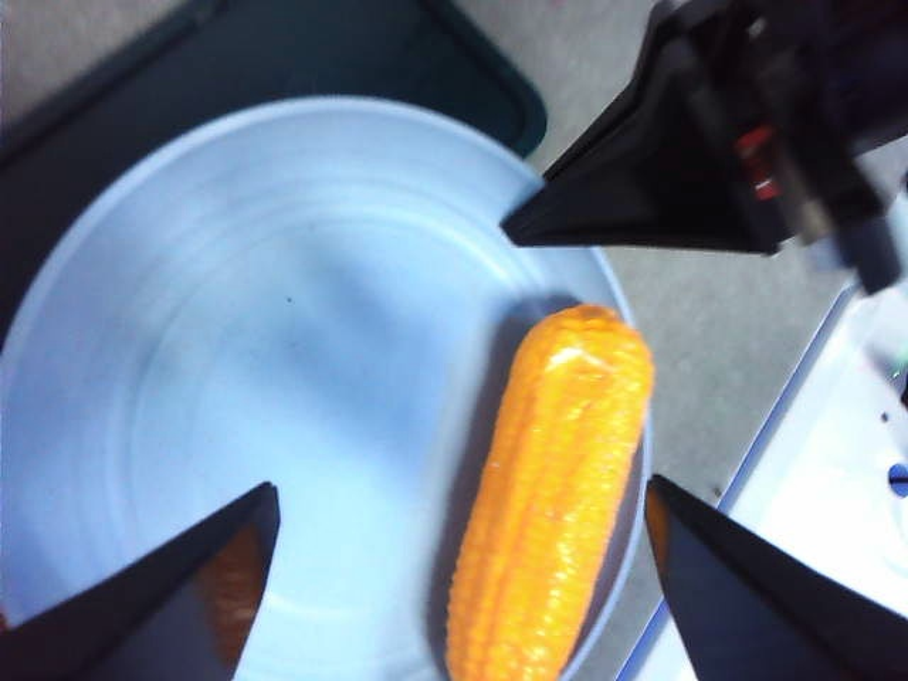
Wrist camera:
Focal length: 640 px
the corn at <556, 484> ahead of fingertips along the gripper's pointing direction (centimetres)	8
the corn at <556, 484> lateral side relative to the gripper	right
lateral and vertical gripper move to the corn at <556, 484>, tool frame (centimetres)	3 right; 5 down
